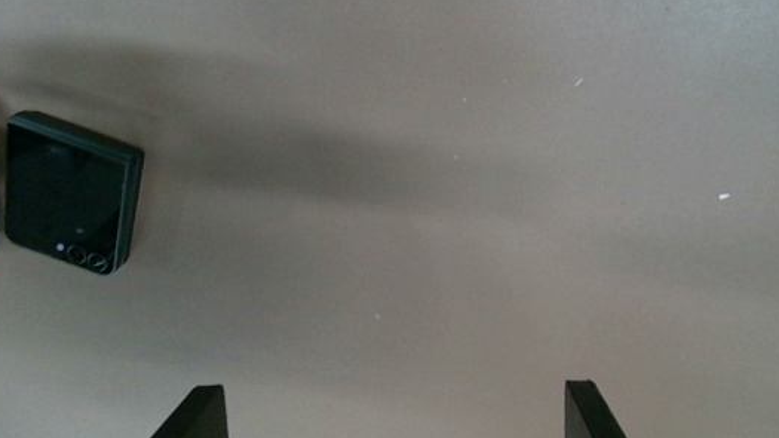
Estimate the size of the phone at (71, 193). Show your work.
Actual span ≈ 7.6 cm
Edges: (6, 172), (134, 214)
Span in pixels = √((134 − 6)² + (214 − 172)²) = 135 px
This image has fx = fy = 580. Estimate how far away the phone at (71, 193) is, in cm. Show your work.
Distance from the camera = focal length × actual span ÷ span in pixels = 580 × 7.6 ÷ 135 = 32.7 cm
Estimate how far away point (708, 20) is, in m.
0.271
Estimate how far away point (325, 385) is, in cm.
37.5
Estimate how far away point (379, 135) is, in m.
0.311
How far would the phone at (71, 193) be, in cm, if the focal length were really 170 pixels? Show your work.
Distance from the camera = focal length × actual span ÷ span in pixels = 170 × 7.6 ÷ 135 = 9.6 cm
